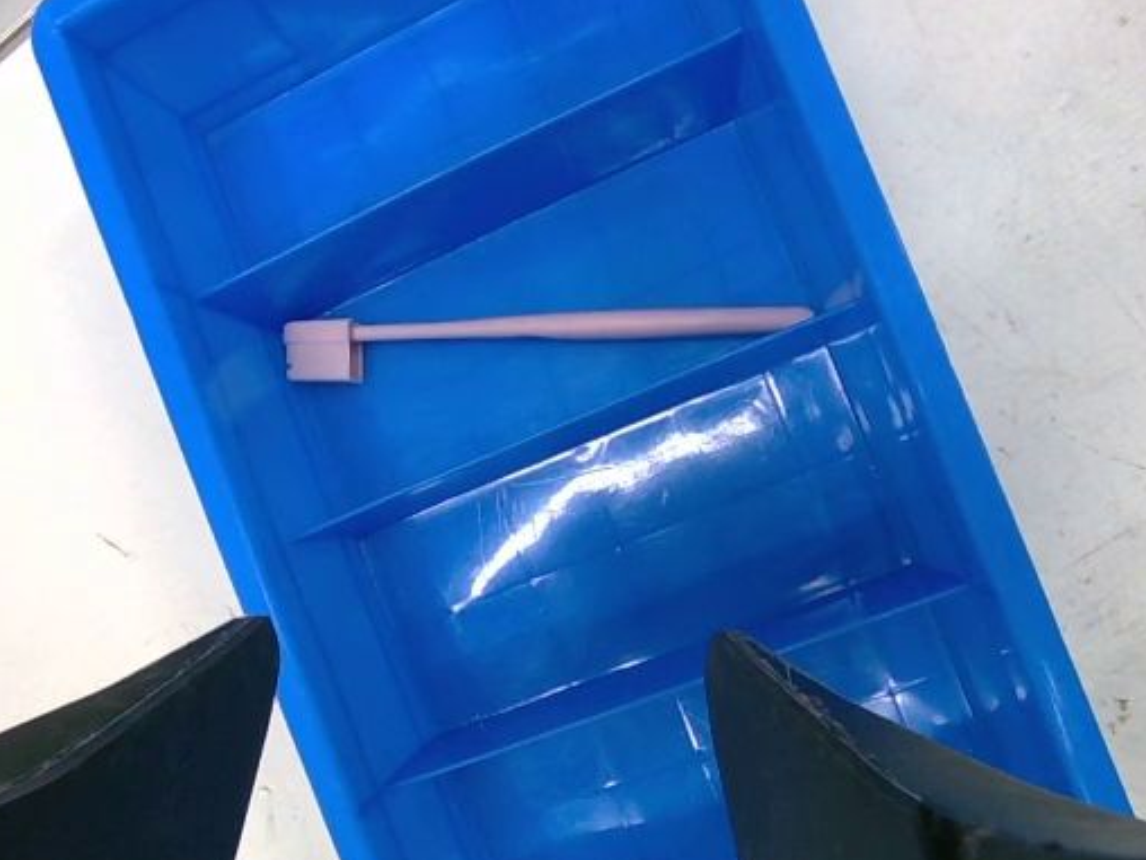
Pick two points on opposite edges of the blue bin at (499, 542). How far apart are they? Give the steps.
True size: about 19.5 cm
Edges: (236, 584), (928, 314)
Size in the image = sqrt((928 - 236)^2 + (584 - 314)^2) = 743 px
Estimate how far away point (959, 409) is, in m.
0.214
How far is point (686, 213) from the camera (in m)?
0.301
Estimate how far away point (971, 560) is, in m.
0.225
